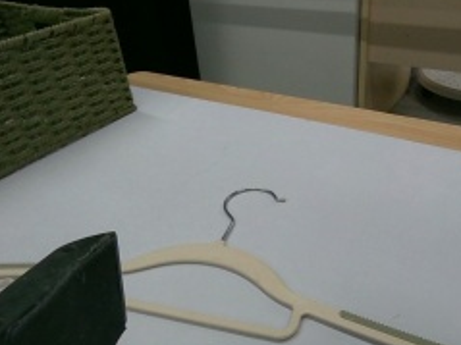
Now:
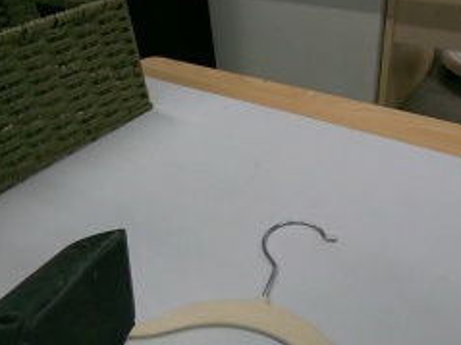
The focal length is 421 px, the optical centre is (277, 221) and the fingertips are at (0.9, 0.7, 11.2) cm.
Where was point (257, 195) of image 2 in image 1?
[223, 171]
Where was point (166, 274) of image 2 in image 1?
[143, 229]
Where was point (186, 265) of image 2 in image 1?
[159, 222]
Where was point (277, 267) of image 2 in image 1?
[234, 220]
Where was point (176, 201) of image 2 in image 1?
[154, 178]
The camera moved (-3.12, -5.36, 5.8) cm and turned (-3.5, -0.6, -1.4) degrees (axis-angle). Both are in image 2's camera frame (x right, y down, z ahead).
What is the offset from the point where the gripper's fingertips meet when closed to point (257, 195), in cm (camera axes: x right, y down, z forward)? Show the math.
Same point in image 1: (223, 171)
Lens distortion: small
Without the rotation = (223, 171) rotated by (3.5, 0.6, 1.4) degrees = (229, 144)
Shift in y = 144 - 195 = -51 px
Pixels from centre = 144 - 221 = -77 px
Depth = (focal length * move down - pixels from centre * move ahead) / shift = (421 * (-5.36) - (-77) * 5.8) / (-51) = (-2256.56 - (-446.6)) / (-51) = -1809.96 / (-51) = 35.5 cm
Right of the camera = (x - centre x) * depth / focal length = (257 - 277) * 35.5 / 421 = -1.7 cm
Down from the camera = (y - centre y) * depth / focal length = (195 - 221) * 35.5 / 421 = -2.2 cm
Offset = (right, down, depth) - fingertips = (-1.7, -2.2, 35.5) - (0.9, 0.7, 11.2) = (-2.6, -2.9, 24.3) cm
Would closing now pinch that exact spot? no
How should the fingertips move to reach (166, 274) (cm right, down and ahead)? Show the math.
Same point in image 1: (143, 229)
Lens distortion: small
Without the rotation = (143, 229) rotated by (3.5, 0.6, 1.4) degrees = (148, 200)
Shift in y = 200 - 274 = -74 px
Pixels from centre = 200 - 221 = -21 px
Depth = (focal length * move down - pixels from centre * move ahead) / shift = (421 * (-5.36) - (-21) * 5.8) / (-74) = (-2256.56 - (-121.8)) / (-74) = -2134.76 / (-74) = 28.8 cm
Right of the camera = (x - centre x) * depth / focal length = (166 - 277) * 28.8 / 421 = -7.6 cm
Down from the camera = (y - centre y) * depth / focal length = (274 - 221) * 28.8 / 421 = 3.6 cm
Offset = (right, down, depth) - fingertips = (-7.6, 3.6, 28.8) - (0.9, 0.7, 11.2) = (-8.5, 2.9, 17.6) cm
Would closing now pinch that exact spot? no
